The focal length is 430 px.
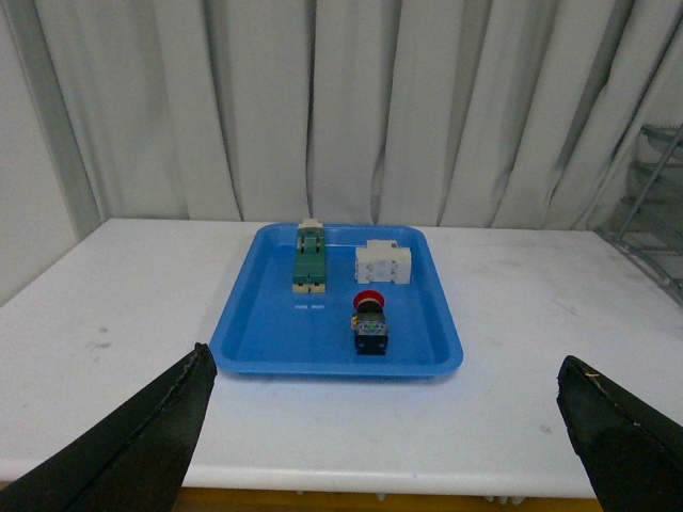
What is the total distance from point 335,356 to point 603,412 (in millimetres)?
404

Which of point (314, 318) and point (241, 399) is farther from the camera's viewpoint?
point (314, 318)

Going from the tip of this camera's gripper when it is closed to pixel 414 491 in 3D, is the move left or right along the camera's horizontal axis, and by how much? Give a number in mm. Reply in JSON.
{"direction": "right", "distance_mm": 53}

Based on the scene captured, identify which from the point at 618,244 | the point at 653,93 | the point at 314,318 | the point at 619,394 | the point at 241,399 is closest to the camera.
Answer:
the point at 619,394

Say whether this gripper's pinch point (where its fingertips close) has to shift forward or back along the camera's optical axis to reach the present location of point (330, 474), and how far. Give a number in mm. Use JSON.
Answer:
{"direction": "forward", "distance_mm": 255}

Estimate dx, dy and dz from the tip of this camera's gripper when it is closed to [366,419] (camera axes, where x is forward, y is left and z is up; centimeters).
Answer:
(30.1, -1.5, -12.8)

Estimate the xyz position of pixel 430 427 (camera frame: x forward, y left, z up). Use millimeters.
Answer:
(398, -84, -155)

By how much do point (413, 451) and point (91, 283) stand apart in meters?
0.487

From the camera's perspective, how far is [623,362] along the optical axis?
1.582ft

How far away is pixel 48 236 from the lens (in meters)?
0.633

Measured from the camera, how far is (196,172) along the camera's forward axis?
691mm

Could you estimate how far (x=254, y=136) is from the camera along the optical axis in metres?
0.658

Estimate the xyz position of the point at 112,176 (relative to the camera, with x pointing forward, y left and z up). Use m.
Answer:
(0.703, 0.380, 0.143)

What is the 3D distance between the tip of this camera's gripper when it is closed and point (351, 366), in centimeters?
33.6

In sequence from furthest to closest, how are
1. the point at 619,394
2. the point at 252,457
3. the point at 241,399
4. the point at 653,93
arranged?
the point at 653,93 > the point at 241,399 > the point at 252,457 > the point at 619,394

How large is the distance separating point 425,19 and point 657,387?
0.522 m

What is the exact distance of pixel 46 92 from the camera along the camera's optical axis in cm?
61.4

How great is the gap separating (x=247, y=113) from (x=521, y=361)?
1.656 ft

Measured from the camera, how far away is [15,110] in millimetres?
572

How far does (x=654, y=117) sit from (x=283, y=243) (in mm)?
598

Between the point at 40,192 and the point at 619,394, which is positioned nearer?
the point at 619,394

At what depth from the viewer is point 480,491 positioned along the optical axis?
1.169 feet

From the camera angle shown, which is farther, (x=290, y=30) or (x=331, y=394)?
(x=290, y=30)

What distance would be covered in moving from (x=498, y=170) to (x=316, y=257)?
1.122 ft

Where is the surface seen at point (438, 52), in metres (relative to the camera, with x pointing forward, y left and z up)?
(0.585, -0.134, 0.290)

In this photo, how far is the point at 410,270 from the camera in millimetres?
594

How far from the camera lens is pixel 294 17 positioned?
0.564 metres
